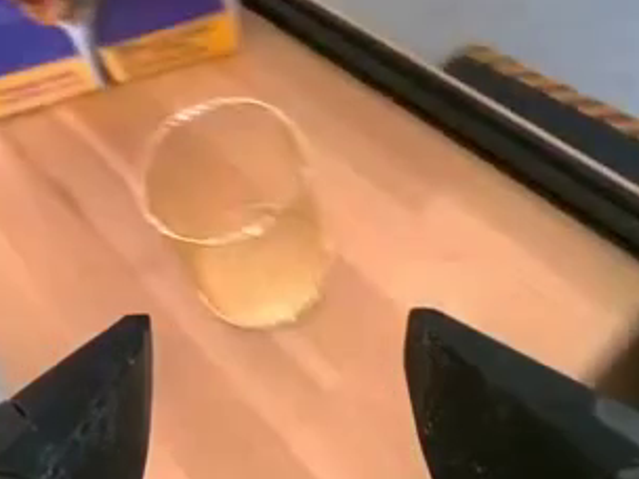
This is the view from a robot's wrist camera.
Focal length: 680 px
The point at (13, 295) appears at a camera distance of 40 cm.
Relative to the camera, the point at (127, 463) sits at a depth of 8 cm.
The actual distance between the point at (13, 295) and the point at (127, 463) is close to 36 cm.
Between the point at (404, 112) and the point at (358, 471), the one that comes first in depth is the point at (358, 471).
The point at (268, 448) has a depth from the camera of 34 cm.
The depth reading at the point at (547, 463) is 7 cm.
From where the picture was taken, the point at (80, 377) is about 8 cm away.
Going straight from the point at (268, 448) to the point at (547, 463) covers 29 cm.
